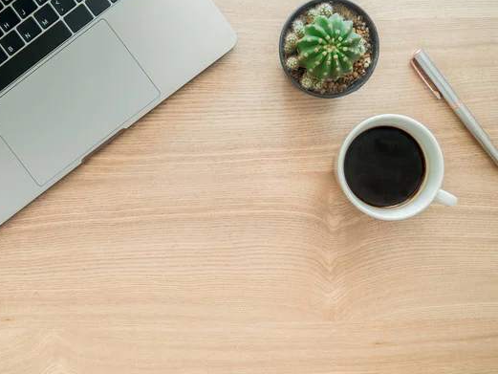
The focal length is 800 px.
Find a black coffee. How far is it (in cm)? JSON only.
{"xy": [384, 166], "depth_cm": 69.1}
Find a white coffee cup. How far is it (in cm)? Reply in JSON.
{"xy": [429, 176], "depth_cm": 67.8}
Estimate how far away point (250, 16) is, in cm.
70.8
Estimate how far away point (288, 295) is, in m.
0.722
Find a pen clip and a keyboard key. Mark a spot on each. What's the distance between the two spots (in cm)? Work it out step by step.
Pen clip: at (424, 77), depth ≈ 70.9 cm
Keyboard key: at (25, 59), depth ≈ 67.6 cm
Difference in the image plane ≈ 34.6 cm
Depth difference = 70.9 - 67.6 = 3.3 cm
Total distance = √(difference in the image plane² + depth difference²) = √(34.6² + 3.3²) = 34.8 cm
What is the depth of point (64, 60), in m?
0.682
